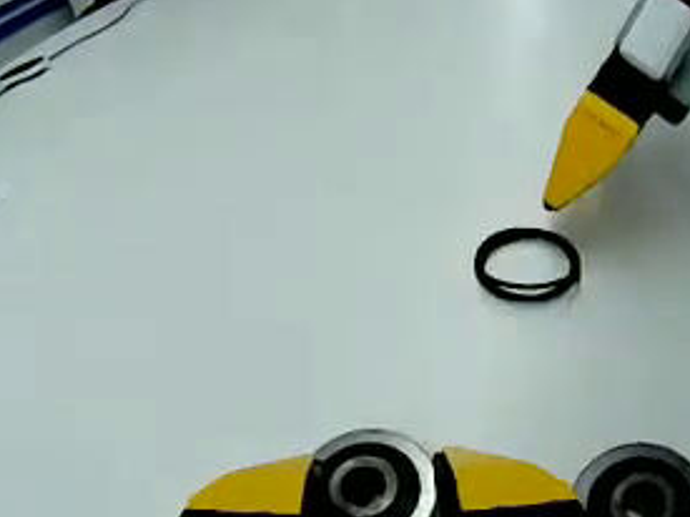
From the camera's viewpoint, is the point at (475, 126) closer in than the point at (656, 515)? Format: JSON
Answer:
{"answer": false}
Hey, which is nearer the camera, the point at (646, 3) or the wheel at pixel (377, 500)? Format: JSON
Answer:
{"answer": "wheel at pixel (377, 500)"}
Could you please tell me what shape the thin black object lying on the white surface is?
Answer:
A round ring
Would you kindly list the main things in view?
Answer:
There is a black ring on a white surface, a yellow-tipped tool, yellow gripper parts, two round metal-and-black parts and some dark wires.
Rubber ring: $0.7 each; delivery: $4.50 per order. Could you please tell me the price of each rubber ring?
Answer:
Each rubber ring costs $0.7.
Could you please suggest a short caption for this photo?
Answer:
Robot gripper above a white surface
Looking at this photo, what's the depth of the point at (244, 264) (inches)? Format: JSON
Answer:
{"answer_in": 10.2}
